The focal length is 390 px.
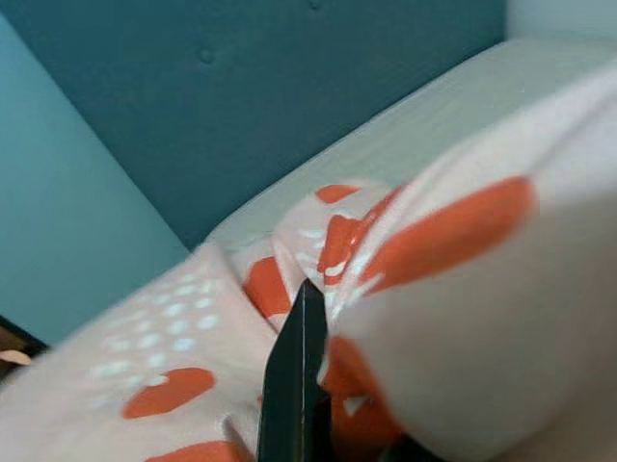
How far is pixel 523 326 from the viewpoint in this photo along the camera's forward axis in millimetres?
67

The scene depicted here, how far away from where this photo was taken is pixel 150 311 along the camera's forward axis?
12.5 cm

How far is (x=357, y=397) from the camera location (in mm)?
68

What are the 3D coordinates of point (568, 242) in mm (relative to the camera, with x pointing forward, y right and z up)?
(68, 45, -3)

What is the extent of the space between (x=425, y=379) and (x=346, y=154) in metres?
0.797

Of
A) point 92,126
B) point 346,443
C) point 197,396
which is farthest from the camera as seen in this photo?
point 92,126

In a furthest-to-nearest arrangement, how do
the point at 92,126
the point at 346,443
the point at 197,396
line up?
the point at 92,126
the point at 197,396
the point at 346,443

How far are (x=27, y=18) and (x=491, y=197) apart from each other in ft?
2.387

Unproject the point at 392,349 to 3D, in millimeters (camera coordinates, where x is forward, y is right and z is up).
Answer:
(68, 15, -21)

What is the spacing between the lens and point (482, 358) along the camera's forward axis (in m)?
0.066

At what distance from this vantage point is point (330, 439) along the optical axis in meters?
0.061

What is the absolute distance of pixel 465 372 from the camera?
0.217ft

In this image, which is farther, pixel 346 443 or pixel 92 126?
pixel 92 126

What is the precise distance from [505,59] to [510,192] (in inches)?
37.50

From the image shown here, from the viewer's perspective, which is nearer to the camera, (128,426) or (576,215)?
(576,215)

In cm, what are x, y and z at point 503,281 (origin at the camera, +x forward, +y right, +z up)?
(6.8, 3.4, -1.0)

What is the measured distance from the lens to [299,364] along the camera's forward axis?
6.6 cm

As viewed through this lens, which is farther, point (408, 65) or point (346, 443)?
point (408, 65)

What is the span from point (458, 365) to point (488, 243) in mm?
22

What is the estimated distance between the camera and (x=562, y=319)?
67mm

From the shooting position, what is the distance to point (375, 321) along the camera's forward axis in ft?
0.229

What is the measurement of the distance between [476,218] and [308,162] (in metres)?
0.817

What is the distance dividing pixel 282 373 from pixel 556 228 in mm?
54
